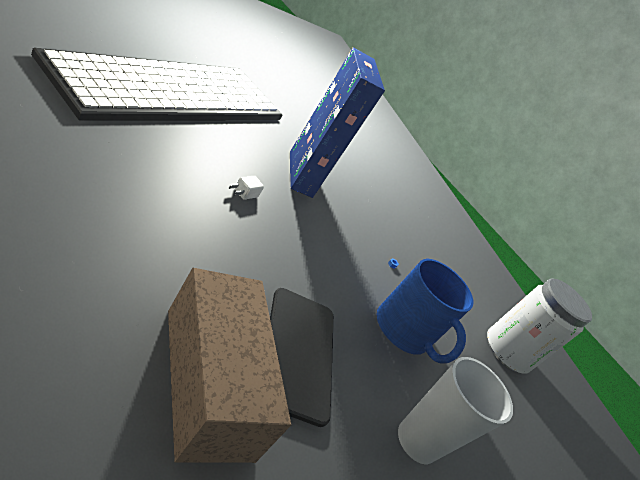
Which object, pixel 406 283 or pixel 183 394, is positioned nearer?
pixel 183 394

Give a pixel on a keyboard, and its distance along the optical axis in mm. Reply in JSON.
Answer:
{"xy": [151, 88], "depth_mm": 750}

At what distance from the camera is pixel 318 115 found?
78.9cm

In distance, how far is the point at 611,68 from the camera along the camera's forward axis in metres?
2.67

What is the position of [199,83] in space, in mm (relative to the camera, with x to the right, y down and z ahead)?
(-186, -241, 831)

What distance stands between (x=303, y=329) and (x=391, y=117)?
2.503ft

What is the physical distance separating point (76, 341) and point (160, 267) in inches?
4.89

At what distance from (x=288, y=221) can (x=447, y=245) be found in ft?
1.06

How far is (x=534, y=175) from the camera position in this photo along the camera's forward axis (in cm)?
296.8

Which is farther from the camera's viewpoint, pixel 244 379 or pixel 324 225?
pixel 324 225

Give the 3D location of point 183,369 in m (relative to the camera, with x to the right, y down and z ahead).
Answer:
(-0.112, 0.106, 0.443)

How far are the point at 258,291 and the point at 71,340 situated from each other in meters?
0.16

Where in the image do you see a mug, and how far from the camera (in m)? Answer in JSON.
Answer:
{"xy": [425, 313], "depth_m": 0.620}

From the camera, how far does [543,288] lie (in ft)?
2.33

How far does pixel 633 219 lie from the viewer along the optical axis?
8.704ft

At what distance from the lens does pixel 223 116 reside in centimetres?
81.5

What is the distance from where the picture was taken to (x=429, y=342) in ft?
2.13

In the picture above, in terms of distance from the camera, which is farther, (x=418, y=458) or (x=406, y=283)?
(x=406, y=283)

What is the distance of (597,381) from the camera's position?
250.9 cm
